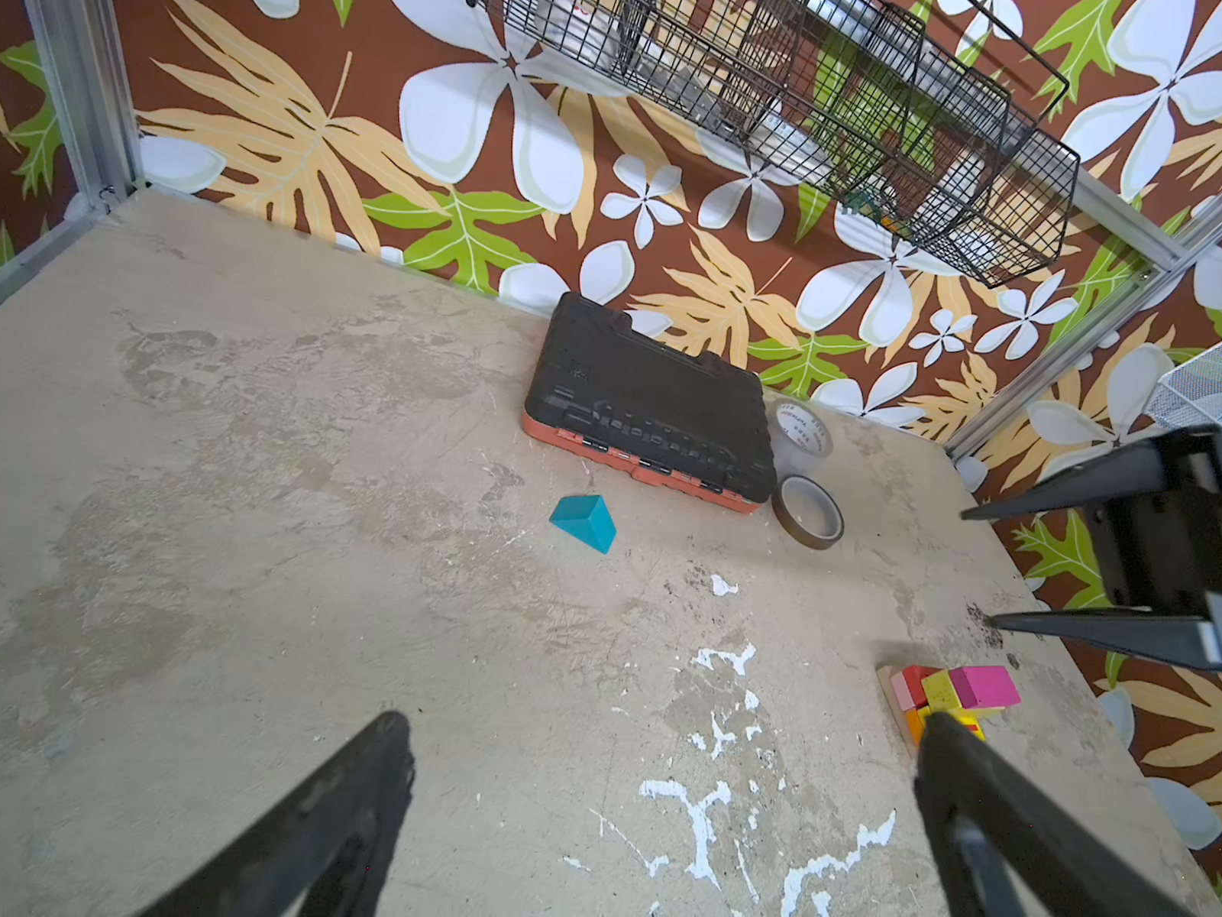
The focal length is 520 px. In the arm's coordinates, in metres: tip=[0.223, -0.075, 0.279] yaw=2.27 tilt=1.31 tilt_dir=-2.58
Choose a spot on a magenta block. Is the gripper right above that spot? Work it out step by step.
Magenta block: pixel (985, 689)
Going straight down, the gripper lands: below the image
Error right in the image ≈ 0.385 m
Error up in the image ≈ 0.148 m
Image right, in the arm's axes = (cos(yaw), sin(yaw)) = (cos(2.27), sin(2.27)) = (-0.644, 0.765)
Image up, in the arm's axes = (-sin(yaw), cos(yaw)) = (-0.765, -0.644)
Move = error right · image right + error up · image up = 0.385 · (-0.644, 0.765) + 0.148 · (-0.765, -0.644) = (-0.361, 0.199) m
New position = tip + move = (0.223, -0.075) + (-0.361, 0.199) = (-0.138, 0.124) m
Distance to move = √((-0.361)² + 0.199²) = 0.412 m
Lined up (within 0.02 m)? 0.412 ≥ 0.02, so no
